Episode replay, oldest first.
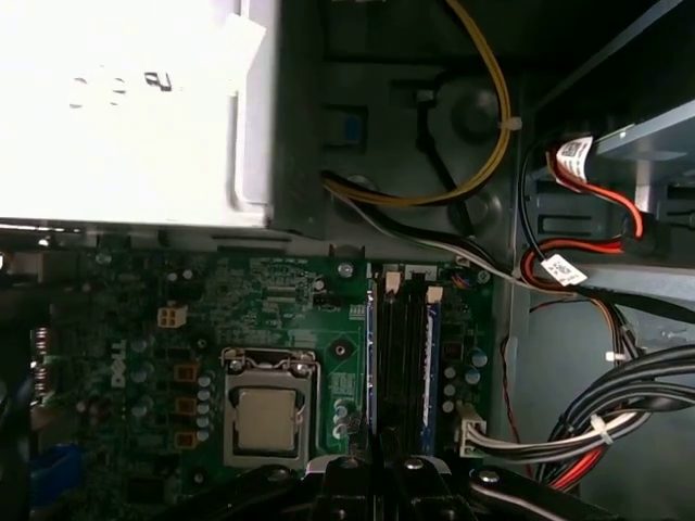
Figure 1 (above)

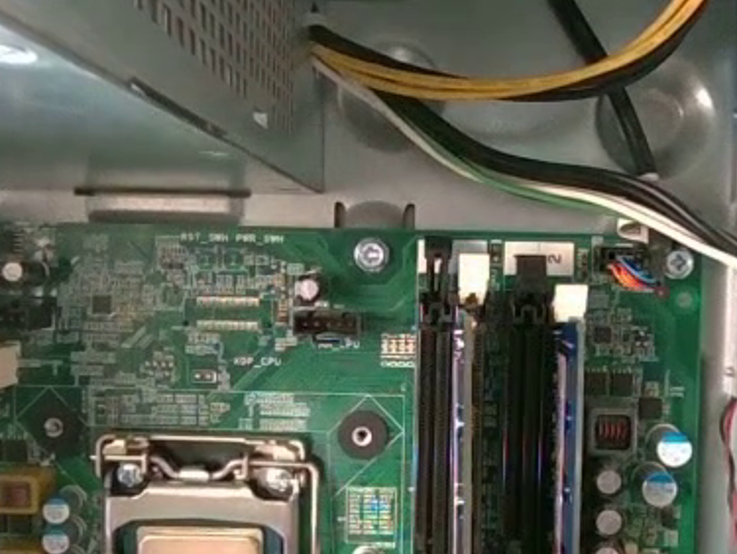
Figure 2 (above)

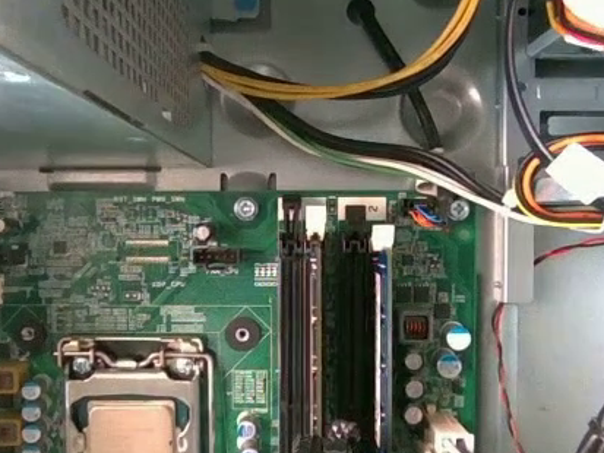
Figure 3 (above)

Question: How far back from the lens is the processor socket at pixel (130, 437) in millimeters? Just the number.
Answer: 194

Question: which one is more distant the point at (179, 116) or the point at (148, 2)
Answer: point at (179, 116)

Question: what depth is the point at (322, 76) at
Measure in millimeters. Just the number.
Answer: 209

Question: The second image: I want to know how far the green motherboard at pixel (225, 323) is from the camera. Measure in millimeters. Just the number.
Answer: 190

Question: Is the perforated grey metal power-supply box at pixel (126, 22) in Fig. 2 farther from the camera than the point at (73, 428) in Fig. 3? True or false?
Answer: false

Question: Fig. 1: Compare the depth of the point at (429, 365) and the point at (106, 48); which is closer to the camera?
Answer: point at (106, 48)

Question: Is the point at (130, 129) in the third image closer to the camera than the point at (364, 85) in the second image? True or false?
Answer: true

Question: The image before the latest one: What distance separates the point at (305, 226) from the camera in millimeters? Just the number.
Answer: 189

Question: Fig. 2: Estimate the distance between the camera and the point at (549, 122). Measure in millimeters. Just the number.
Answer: 190

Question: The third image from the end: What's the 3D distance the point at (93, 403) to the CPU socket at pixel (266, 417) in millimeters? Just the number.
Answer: 97

